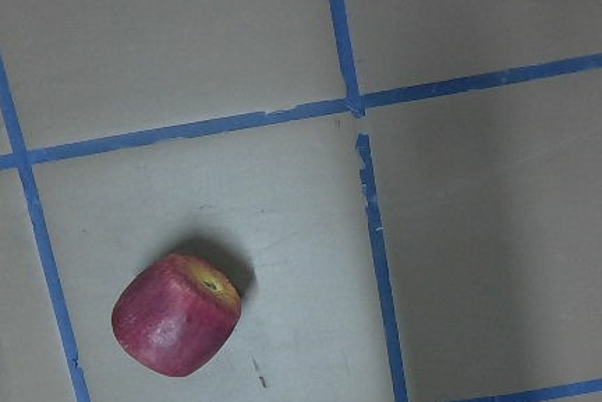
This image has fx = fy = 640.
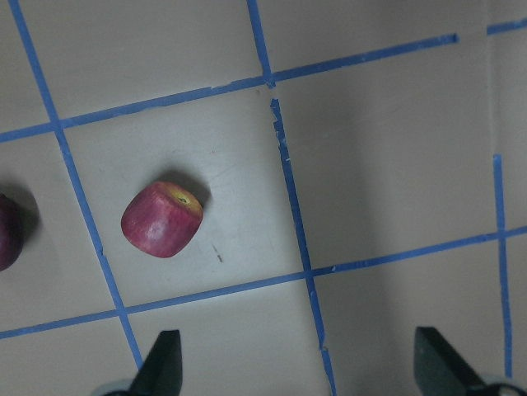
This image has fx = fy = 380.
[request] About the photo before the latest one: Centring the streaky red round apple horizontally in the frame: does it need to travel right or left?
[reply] right
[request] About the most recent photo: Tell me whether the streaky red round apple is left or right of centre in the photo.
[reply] left
